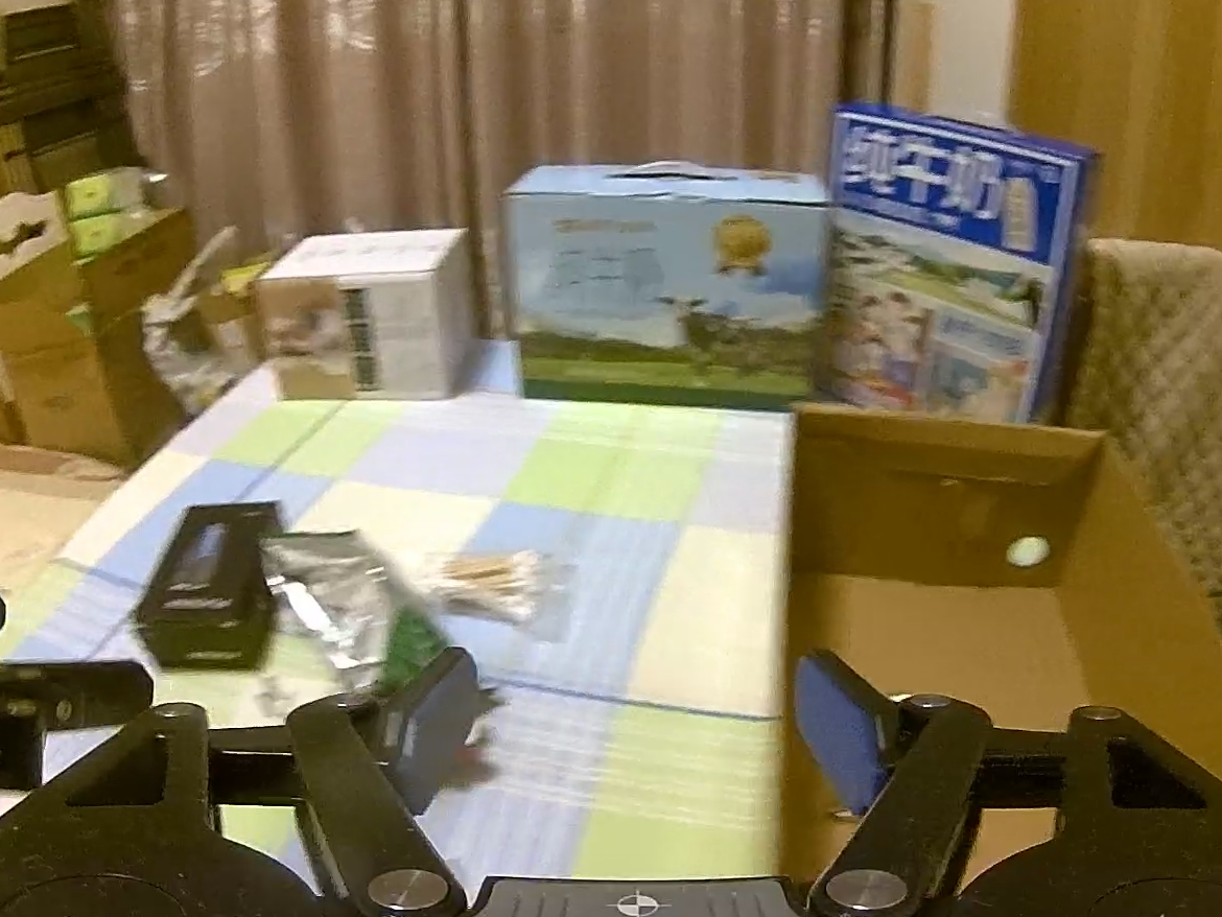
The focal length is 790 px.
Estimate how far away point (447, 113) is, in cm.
141.0
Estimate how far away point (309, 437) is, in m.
0.67
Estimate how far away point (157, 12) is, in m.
1.39
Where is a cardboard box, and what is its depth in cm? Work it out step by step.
Location: (664, 284)
Opposite edges: (509, 276), (824, 291)
Apparent span = √((824 - 509)² + (291 - 276)²) = 315 px
Physical span ≈ 27.0 cm
Depth = focal length × physical span / apparent span = 790 × 27.0 / 315 = 67.7 cm
